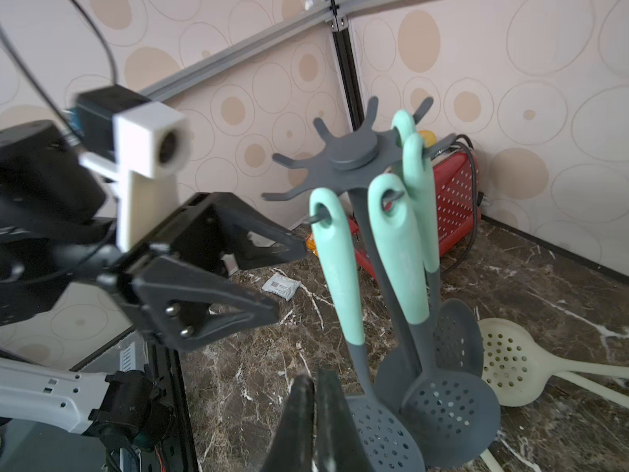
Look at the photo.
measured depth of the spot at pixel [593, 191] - 17.0 inches
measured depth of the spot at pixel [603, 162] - 15.8 inches
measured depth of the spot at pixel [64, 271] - 8.3 inches
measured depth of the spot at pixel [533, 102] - 17.0 inches
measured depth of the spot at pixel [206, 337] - 6.9 inches
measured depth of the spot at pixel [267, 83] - 25.1 inches
